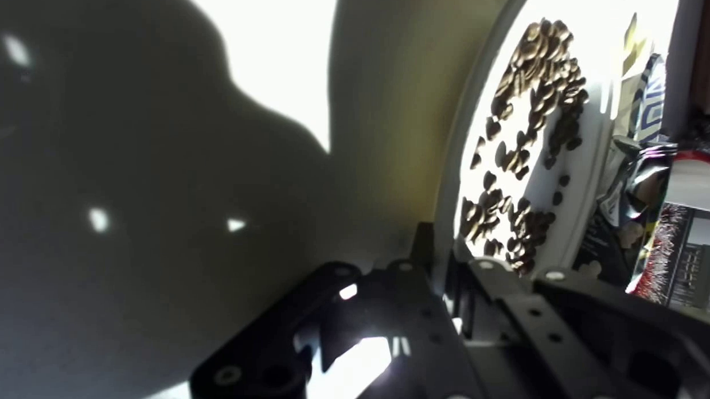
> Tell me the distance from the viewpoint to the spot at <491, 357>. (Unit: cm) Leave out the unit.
9.2
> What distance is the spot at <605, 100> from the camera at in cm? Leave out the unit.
22.4
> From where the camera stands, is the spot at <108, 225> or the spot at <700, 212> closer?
spot at <108, 225>
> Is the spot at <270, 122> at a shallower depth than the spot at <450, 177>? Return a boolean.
True
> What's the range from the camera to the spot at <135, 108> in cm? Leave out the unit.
8.4
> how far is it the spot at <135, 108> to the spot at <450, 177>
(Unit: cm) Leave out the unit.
9.5
